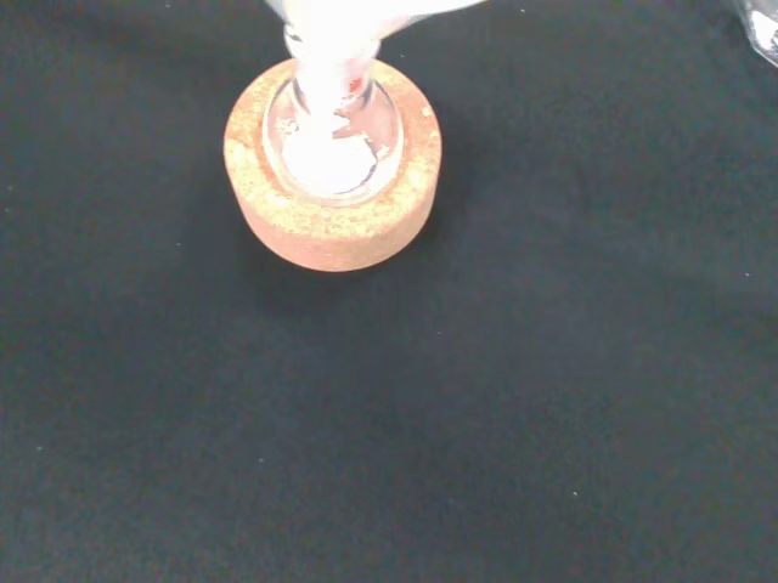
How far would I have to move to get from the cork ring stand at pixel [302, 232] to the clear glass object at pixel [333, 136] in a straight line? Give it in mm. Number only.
36
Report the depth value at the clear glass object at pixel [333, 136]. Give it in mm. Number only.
250
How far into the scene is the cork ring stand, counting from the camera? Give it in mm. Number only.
261
